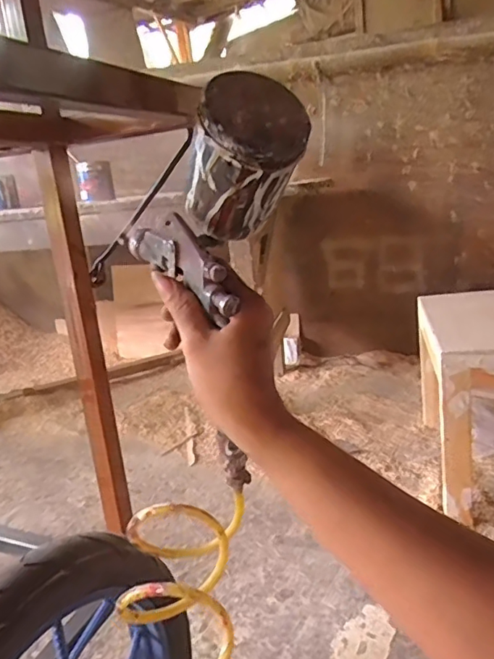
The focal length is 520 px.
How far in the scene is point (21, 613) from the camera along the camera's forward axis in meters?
0.443

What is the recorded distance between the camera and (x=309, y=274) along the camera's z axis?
7.328 ft

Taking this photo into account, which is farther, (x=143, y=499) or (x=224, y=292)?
(x=143, y=499)

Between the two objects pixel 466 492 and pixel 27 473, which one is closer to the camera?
pixel 466 492

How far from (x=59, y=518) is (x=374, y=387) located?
120.7 centimetres

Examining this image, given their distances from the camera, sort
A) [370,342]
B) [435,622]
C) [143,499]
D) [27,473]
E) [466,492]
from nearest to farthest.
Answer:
[435,622] < [466,492] < [143,499] < [27,473] < [370,342]

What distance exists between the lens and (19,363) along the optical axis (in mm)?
2663

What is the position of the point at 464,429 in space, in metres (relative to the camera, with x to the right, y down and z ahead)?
(0.471, 0.217, 1.122)

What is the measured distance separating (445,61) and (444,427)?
1.497m

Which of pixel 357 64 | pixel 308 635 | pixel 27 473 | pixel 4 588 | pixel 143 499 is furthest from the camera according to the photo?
pixel 357 64

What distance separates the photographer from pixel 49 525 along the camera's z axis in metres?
1.355

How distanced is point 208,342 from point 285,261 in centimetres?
185.6

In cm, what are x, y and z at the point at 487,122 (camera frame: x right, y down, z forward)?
(90.9, -78.3, 196.5)

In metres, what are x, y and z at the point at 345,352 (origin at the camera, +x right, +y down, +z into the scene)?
(0.454, 0.106, 2.402)

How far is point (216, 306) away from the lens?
0.370 metres

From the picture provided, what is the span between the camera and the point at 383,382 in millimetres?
2061

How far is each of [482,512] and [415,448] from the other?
320 millimetres

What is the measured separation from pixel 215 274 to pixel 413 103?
1.964 metres

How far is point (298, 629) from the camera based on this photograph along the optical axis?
0.945 metres

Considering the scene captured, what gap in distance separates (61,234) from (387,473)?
3.690ft

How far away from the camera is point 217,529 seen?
0.420 meters

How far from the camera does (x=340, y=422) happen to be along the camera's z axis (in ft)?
5.586
